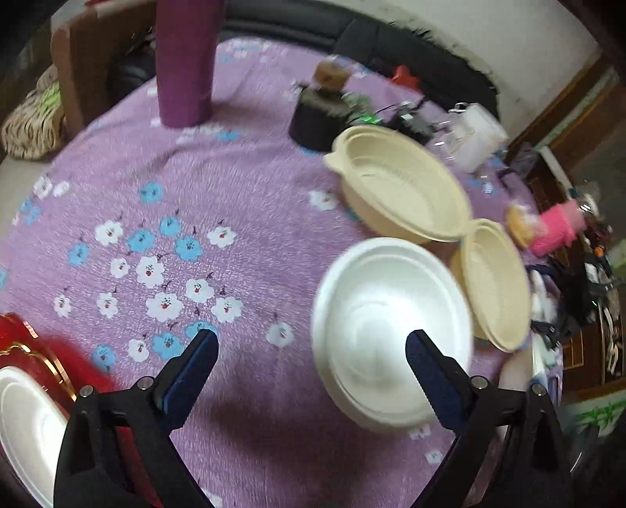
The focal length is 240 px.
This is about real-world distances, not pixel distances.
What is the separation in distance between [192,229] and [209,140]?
10.4cm

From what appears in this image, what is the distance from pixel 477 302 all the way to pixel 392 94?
0.404 metres

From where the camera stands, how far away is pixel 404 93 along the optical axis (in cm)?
38.1

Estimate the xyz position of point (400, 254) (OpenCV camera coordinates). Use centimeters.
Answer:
(6.3, -0.6, 16.5)

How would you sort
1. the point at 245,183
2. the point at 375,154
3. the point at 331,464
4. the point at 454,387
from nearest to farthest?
the point at 454,387 → the point at 331,464 → the point at 245,183 → the point at 375,154

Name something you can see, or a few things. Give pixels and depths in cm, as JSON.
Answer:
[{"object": "purple flowered cloth", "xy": [195, 195], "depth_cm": 17.8}, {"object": "white bowl", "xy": [391, 332], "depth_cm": 18.1}]

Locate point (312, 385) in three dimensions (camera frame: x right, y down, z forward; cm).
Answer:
(0.0, 8.5, 15.1)

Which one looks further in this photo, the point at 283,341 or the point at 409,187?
the point at 409,187

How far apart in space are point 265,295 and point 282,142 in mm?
162

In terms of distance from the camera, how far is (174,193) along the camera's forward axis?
0.564 feet

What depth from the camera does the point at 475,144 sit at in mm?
280

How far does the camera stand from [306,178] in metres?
0.216

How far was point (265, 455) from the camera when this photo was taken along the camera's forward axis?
0.122 m

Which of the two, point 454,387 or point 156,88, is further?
point 156,88

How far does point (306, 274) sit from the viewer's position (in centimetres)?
18.2

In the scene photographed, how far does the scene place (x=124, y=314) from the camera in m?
0.128

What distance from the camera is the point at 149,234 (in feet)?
0.504

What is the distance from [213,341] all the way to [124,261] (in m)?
0.107
